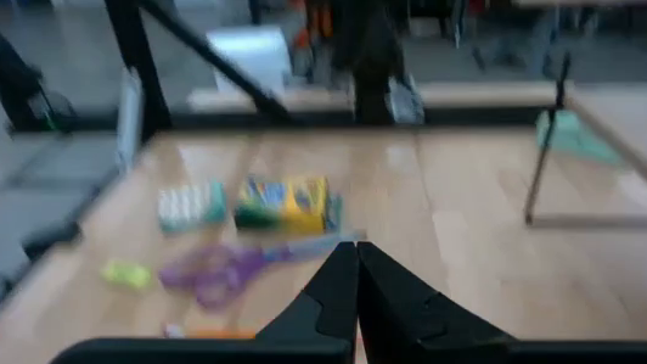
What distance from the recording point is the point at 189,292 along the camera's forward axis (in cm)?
36.3

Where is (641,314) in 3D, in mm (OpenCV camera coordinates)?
(260, 108, 321)

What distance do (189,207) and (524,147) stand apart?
0.46 meters

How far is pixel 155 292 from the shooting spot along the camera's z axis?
1.199 feet

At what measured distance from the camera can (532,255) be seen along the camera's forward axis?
0.38m

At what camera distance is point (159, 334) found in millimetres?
326

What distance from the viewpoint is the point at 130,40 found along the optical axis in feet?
1.87

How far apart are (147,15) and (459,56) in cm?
333.7

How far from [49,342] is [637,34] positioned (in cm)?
449.5

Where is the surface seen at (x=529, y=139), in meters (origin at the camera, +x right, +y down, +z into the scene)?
(0.300, -0.062, 0.576)

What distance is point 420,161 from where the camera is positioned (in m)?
0.54

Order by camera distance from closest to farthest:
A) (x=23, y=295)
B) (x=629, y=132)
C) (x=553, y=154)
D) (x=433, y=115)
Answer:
(x=629, y=132) → (x=23, y=295) → (x=553, y=154) → (x=433, y=115)

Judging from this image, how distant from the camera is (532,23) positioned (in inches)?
109.71

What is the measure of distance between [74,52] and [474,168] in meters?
3.74

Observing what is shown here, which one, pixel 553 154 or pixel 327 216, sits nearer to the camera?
pixel 327 216

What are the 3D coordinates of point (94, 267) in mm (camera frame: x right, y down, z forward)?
(-237, 88, 398)

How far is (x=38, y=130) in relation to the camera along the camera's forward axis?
674mm

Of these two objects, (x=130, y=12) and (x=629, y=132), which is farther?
(x=130, y=12)

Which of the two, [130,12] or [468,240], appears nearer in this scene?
[468,240]

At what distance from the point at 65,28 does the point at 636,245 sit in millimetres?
4817

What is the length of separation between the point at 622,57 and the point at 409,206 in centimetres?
360.7

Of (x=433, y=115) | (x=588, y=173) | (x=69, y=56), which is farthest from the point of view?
(x=69, y=56)

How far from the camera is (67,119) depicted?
677 mm
